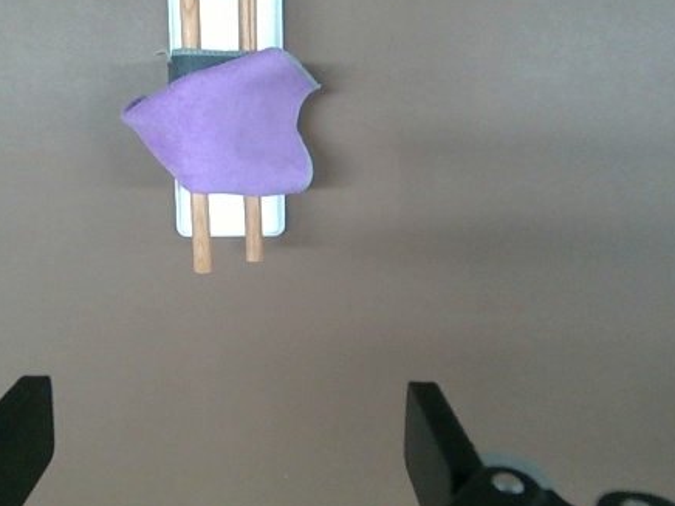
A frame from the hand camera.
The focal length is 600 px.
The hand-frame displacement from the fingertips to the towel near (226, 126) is 0.022 metres to the left, 0.083 metres up and 0.291 metres forward.
